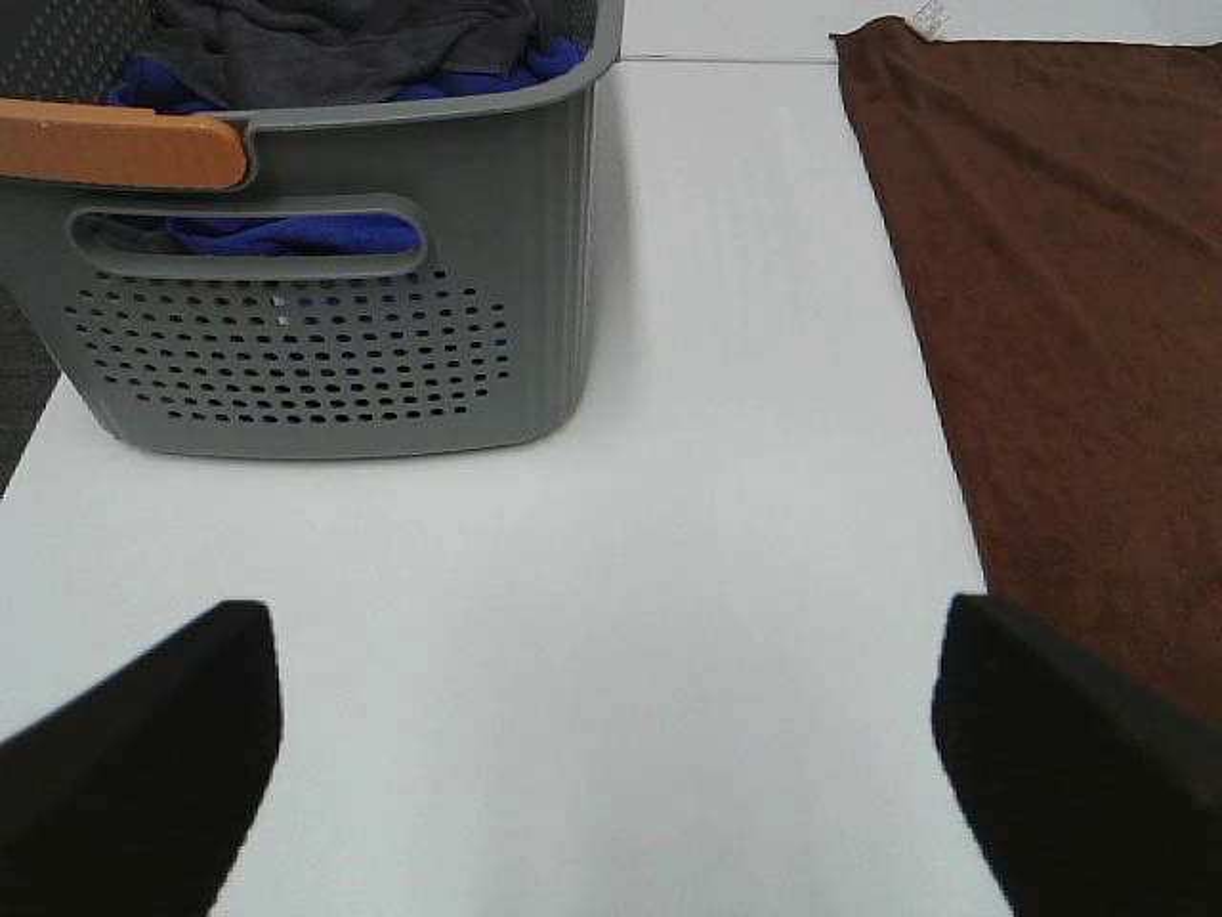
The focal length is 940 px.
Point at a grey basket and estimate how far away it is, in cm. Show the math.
Pixel: (447, 344)
Edges: (68, 375), (588, 201)
Size in the image = sqrt((588 - 68)^2 + (375 - 201)^2) = 548 px
True size: about 23.3 cm
Depth = focal length * true size / size in the image = 940 * 23.3 / 548 = 40.0 cm
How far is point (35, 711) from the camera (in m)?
0.37
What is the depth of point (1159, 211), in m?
0.57
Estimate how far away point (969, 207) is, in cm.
57.9
